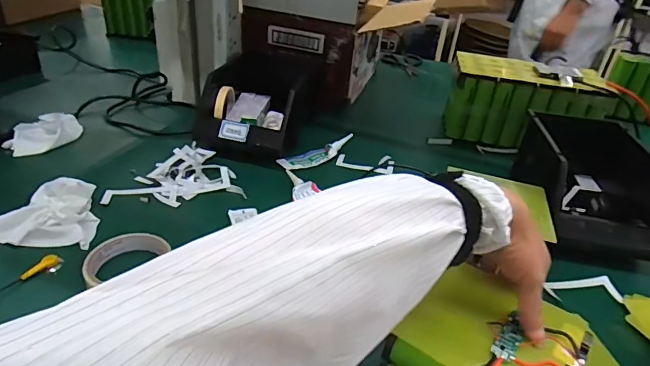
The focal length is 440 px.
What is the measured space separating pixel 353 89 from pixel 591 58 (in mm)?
934

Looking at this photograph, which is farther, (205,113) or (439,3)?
(439,3)

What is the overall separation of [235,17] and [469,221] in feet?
2.168

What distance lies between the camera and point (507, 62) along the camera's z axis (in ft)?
2.820

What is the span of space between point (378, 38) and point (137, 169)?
69.0 cm

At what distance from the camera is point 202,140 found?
0.746 m

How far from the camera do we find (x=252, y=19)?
934mm

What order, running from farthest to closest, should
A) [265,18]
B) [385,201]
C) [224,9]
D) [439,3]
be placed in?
1. [439,3]
2. [265,18]
3. [224,9]
4. [385,201]

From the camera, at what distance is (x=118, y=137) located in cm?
79.2

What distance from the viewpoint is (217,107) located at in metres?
0.750

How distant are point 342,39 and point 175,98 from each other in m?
0.362

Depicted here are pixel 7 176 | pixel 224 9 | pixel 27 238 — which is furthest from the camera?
pixel 224 9

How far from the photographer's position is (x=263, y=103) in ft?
2.779

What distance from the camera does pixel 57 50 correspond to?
1.095 meters

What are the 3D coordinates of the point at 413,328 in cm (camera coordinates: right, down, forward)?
(7.9, 12.9, 39.2)

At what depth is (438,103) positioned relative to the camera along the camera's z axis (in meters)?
1.082

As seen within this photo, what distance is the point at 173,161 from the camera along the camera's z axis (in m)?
0.715

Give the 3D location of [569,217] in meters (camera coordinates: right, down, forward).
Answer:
(0.321, 0.045, 0.578)

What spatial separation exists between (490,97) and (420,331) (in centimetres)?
57.7

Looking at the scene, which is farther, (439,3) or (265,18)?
(439,3)

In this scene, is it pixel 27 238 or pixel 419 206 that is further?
pixel 27 238

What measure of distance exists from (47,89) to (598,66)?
160.3 centimetres

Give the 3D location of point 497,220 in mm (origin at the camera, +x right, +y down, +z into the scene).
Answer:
(131, 28, 337)
